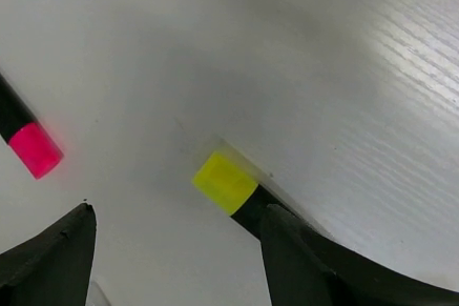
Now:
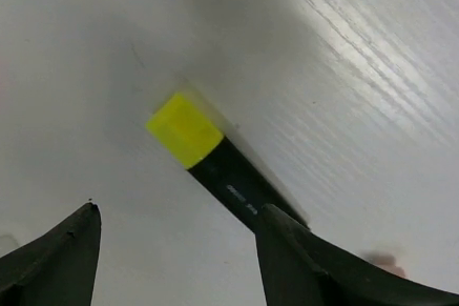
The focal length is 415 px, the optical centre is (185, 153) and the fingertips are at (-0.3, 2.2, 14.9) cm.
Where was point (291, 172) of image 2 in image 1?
[326, 212]
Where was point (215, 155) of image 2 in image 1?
[252, 200]
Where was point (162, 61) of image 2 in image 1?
[201, 127]
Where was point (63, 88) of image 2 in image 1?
[125, 157]
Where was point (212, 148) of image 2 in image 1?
[249, 195]
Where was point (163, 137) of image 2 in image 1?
[207, 189]
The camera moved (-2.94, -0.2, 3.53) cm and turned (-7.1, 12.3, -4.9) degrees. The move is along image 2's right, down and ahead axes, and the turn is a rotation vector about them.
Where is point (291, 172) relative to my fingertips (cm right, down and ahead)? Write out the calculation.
Match in image 1: (326, 212)
Lens distortion: small
Without the rotation = (326, 212) rotated by (7.1, -12.3, 4.9) degrees = (228, 166)
Shift in x = 228 - 291 = -63 px
Pixels from centre = 228 - 185 = 43 px
Depth = (focal length × move right - pixels from centre × move ahead) / shift = (415 × (-2.94) - 43 × 3.53) / (-63) = (-1220.1 - 151.79) / (-63) = -1371.89 / (-63) = 21.8 cm
Right of the camera = (x - centre x) × depth / focal length = (291 - 185) × 21.8 / 415 = 5.6 cm
Down from the camera = (y - centre y) × depth / focal length = (172 - 153) × 21.8 / 415 = 1.0 cm
Offset = (right, down, depth) - fingertips = (5.6, 1.0, 21.8) - (-0.3, 2.2, 14.9) = (5.9, -1.2, 6.9) cm
Between the fingers? no
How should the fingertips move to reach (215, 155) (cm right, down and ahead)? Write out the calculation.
Match in image 1: (252, 200)
Lens distortion: small
Without the rotation = (252, 200) rotated by (7.1, -12.3, 4.9) degrees = (160, 150)
Shift in x = 160 - 215 = -55 px
Pixels from centre = 160 - 185 = -25 px
Depth = (focal length × move right - pixels from centre × move ahead) / shift = (415 × (-2.94) - (-25) × 3.53) / (-55) = (-1220.1 - (-88.25)) / (-55) = -1131.85 / (-55) = 20.6 cm
Right of the camera = (x - centre x) × depth / focal length = (215 - 185) × 20.6 / 415 = 1.5 cm
Down from the camera = (y - centre y) × depth / focal length = (155 - 153) × 20.6 / 415 = 0.1 cm
Offset = (right, down, depth) - fingertips = (1.5, 0.1, 20.6) - (-0.3, 2.2, 14.9) = (1.8, -2.1, 5.7) cm
Between the fingers? no
